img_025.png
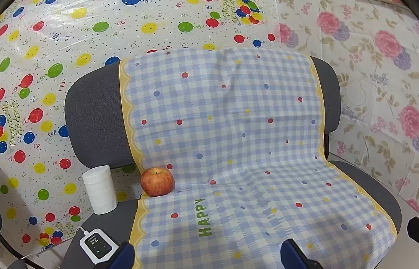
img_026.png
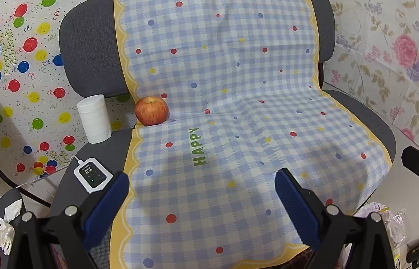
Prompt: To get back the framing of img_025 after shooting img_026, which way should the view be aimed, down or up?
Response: up

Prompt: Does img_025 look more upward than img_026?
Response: yes

